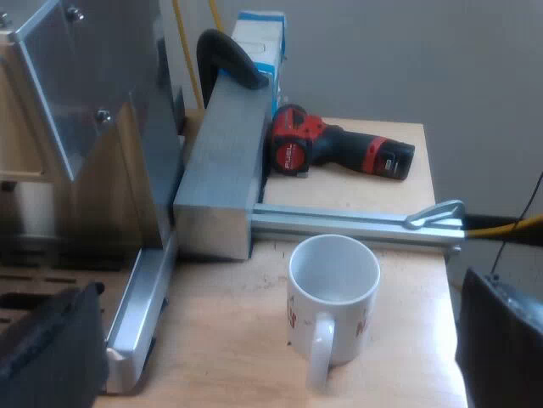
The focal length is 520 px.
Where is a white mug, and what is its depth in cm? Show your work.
Location: (333, 285)
Opposite edges: (333, 235), (333, 365)
Size in pixels = 365 - 235 = 130 px
Real size: about 12.1 cm
Depth = focal length * real size / size in pixels = 520 * 12.1 / 130 = 48.4 cm
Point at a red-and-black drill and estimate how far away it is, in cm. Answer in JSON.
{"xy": [339, 149], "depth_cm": 67.9}
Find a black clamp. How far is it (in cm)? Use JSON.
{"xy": [229, 59], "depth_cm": 72.2}
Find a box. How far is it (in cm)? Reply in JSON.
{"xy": [259, 34], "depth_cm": 83.0}
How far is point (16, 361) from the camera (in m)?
0.075
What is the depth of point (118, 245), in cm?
52.2
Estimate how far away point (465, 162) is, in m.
1.385
